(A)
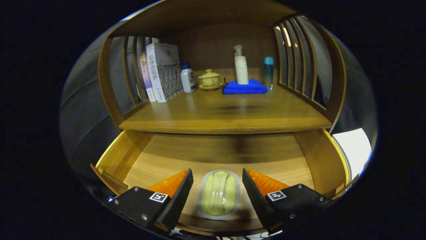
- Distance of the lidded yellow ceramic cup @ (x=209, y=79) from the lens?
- 35 cm.
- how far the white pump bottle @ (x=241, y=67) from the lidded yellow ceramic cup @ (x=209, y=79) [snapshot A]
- 13 cm.
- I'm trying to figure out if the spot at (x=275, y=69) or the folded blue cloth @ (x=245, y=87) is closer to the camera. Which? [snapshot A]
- The folded blue cloth @ (x=245, y=87).
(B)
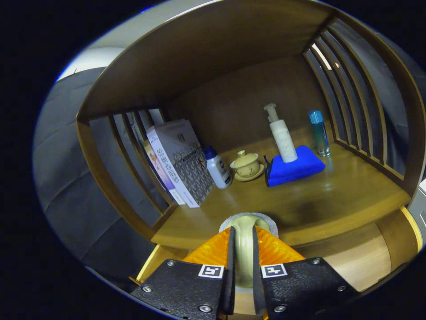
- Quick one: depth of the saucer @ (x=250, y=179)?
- 38 cm.
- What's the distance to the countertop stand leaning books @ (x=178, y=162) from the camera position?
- 36 cm.
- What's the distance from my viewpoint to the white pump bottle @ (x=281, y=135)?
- 35 cm.
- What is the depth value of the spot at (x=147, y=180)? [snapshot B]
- 38 cm.
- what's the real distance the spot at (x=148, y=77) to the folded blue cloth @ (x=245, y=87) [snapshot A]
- 34 cm.
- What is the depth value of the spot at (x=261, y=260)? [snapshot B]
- 7 cm.
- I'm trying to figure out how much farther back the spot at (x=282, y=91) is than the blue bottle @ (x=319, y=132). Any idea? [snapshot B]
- 7 cm.
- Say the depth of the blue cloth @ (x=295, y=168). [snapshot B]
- 30 cm.
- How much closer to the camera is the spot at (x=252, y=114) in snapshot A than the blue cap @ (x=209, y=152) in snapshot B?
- 19 cm.
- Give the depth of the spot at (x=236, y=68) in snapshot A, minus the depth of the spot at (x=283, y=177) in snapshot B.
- 5 cm.
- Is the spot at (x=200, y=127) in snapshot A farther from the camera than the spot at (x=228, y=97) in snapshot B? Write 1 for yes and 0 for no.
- 0
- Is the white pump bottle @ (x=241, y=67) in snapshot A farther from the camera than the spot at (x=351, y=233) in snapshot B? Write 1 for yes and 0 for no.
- 1
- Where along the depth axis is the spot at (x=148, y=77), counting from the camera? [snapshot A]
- 30 cm.
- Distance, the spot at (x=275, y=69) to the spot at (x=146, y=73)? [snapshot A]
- 54 cm.
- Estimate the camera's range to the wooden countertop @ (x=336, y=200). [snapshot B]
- 17 cm.
